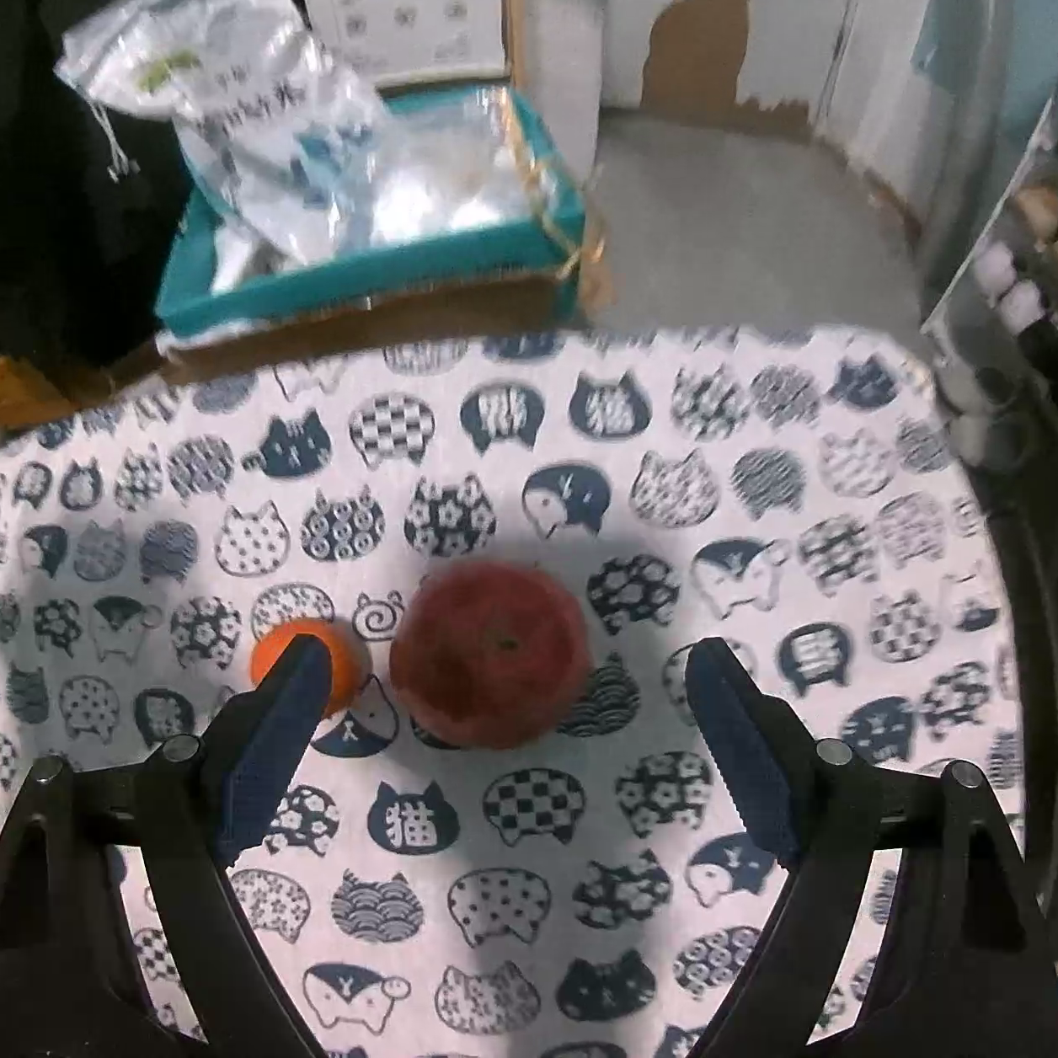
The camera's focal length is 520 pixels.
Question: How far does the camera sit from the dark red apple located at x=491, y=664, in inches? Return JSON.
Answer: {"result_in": 6.1}

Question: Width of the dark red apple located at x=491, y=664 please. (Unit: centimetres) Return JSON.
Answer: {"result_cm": 6.7}

